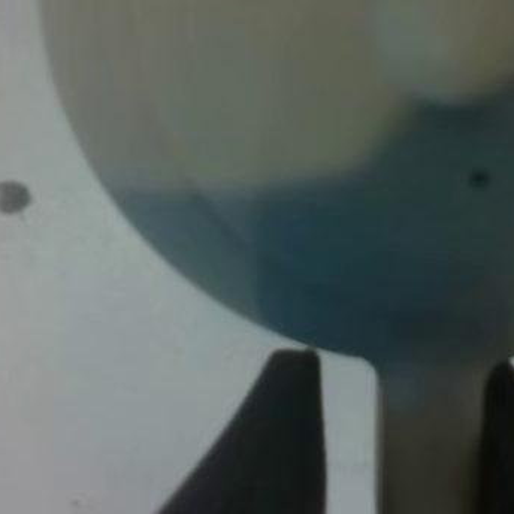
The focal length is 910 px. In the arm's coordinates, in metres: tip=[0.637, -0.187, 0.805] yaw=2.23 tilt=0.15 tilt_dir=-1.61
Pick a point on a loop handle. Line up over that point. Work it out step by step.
Loop handle: at (431, 454)
Spot straight below the gripper: (377, 259)
Gap right in the image ~ 0.009 m
Gap up in the image ~ 0.000 m
Image right, in the arm's axes = (cos(yaw), sin(yaw)) = (cos(2.23), sin(2.23)) = (-0.612, 0.790)
Image up, in the arm's axes = (-sin(yaw), cos(yaw)) = (-0.790, -0.612)
Move = gap right * image right + gap up * image up = 0.009 * (-0.612, 0.790) + 0.000 * (-0.790, -0.612) = (-0.006, 0.007) m
Goal = tip + move = (0.637, -0.187) + (-0.006, 0.007) = (0.631, -0.180) m
Distance to move = sqrt((-0.006)**2 + 0.007**2) = 0.009 m
Lined up to begin with (within 0.02 m)? 0.009 < 0.02, so yes
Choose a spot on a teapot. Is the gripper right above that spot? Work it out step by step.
Teapot: at (311, 21)
Spot straight below the gripper: (377, 259)
Gap right in the image ~ -0.012 m
Gap up in the image ~ 0.041 m
Image right, in the arm's axes = (cos(yaw), sin(yaw)) = (cos(2.23), sin(2.23)) = (-0.612, 0.790)
Image up, in the arm's axes = (-sin(yaw), cos(yaw)) = (-0.790, -0.612)
Move = gap right * image right + gap up * image up = -0.012 * (-0.612, 0.790) + 0.041 * (-0.790, -0.612) = (-0.025, -0.035) m
Goal = tip + move = (0.637, -0.187) + (-0.025, -0.035) = (0.612, -0.222) m
Distance to move = sqrt((-0.025)**2 + (-0.035)**2) = 0.043 m
Lined up (within 0.02 m)? 0.043 >= 0.02, so no
